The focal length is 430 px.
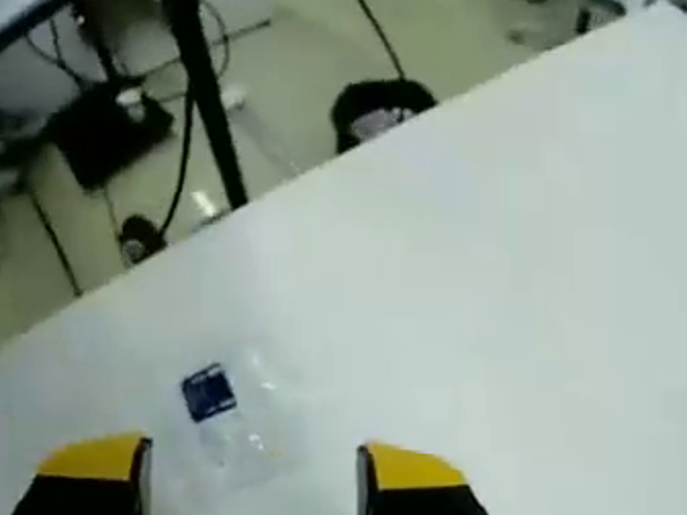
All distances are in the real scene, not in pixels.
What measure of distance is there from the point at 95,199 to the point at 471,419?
130.2cm

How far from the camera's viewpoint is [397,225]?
227mm

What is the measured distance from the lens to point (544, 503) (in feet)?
0.51

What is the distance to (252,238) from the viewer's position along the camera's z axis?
0.721 ft

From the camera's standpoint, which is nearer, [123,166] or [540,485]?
[540,485]

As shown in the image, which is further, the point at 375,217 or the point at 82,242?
the point at 82,242

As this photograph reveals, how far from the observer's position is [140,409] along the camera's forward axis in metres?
0.17

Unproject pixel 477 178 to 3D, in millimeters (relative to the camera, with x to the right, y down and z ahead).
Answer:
(81, -45, 247)

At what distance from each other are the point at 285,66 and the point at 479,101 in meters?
1.40

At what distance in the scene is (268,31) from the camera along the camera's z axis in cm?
164.4

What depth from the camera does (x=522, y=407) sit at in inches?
7.06

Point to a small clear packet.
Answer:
[223, 417]

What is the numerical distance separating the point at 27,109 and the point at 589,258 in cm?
159.8

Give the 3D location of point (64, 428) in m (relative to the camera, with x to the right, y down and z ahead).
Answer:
(-0.126, 0.083, 0.161)

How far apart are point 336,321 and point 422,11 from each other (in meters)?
2.00

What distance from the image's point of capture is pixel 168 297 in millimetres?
200

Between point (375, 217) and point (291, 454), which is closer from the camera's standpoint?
point (291, 454)

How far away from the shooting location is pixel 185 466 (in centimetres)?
15.9
